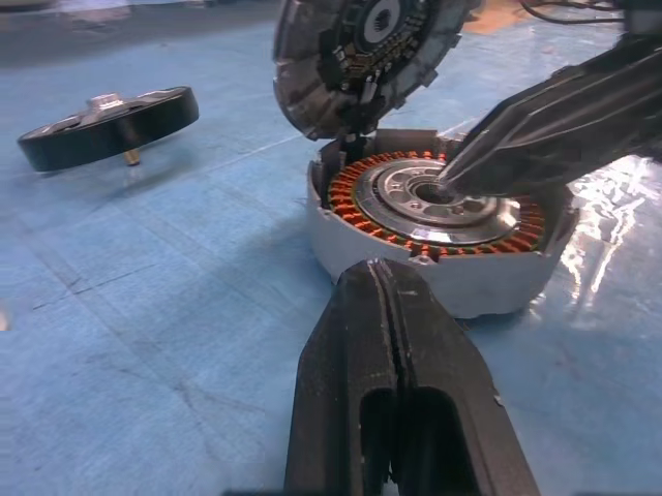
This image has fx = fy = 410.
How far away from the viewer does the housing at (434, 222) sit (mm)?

Approximately 132 mm.

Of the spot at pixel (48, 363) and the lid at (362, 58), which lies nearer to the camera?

The spot at pixel (48, 363) sits closer.

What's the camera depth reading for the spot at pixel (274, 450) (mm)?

Roughly 102 mm.

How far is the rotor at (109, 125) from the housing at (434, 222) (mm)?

141 mm or so.

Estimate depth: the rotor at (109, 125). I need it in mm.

It's about 171 mm away.

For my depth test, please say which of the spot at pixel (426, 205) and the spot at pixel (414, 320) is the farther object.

The farther one is the spot at pixel (426, 205).

